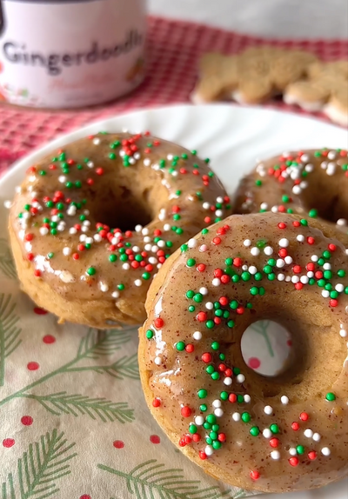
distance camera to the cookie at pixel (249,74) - 41 cm
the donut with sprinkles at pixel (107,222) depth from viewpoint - 32 cm
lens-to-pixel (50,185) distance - 30 cm
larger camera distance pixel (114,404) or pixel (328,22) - Pixel (328,22)
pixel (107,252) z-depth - 28 cm
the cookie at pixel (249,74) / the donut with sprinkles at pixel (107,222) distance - 13 cm
